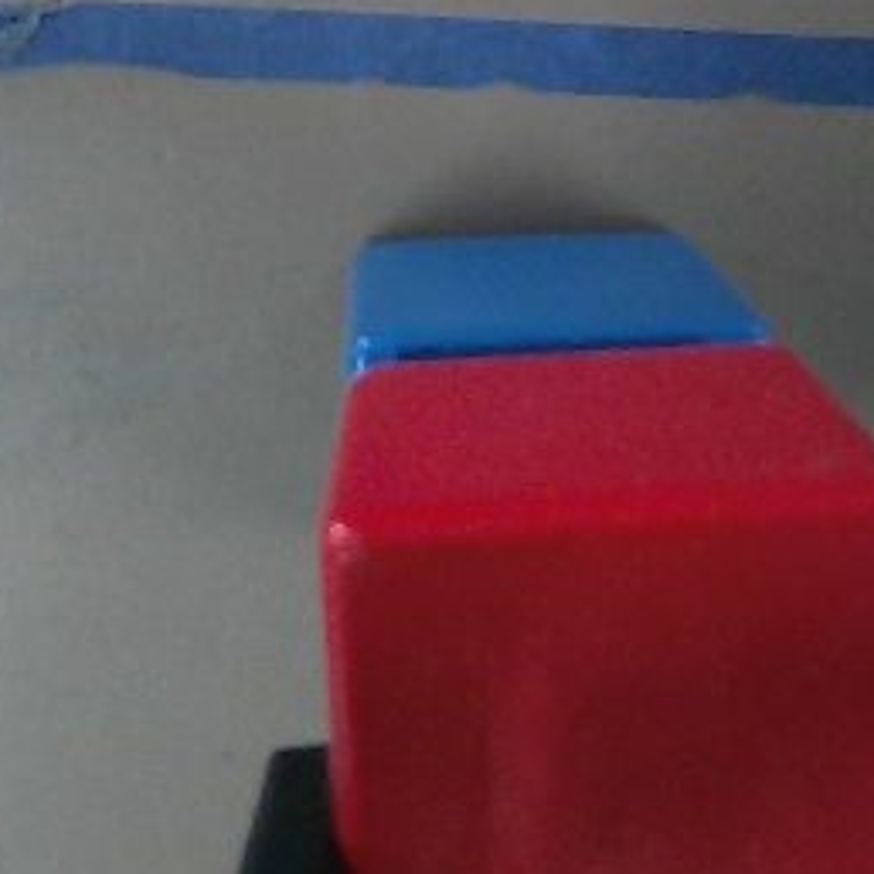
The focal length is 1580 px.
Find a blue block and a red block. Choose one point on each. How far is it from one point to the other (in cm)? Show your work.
Blue block: pixel (528, 300), depth ≈ 19.3 cm
Red block: pixel (613, 702), depth ≈ 12.7 cm
Difference across the image ≈ 3.1 cm
Depth difference = 19.3 - 12.7 = 6.6 cm
Distance = sqrt(difference across the image^2 + depth difference^2) = sqrt(3.1^2 + 6.6^2) = 7.3 cm
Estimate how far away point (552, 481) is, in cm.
13.1
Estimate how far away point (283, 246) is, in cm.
22.6
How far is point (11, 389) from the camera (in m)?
0.227
